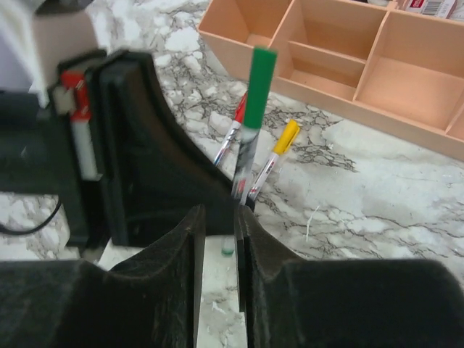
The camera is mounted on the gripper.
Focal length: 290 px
<question>Subtracting the camera distance of the green cap located at (x=263, y=61) from that of the yellow-capped pen located at (x=291, y=132), is the result negative or positive?</question>
<answer>positive</answer>
<question>If a marble started at the organizer located at (x=379, y=67) and rolled straight toward the right edge of the photo, would it cross the photo's centre line?</question>
<answer>no</answer>
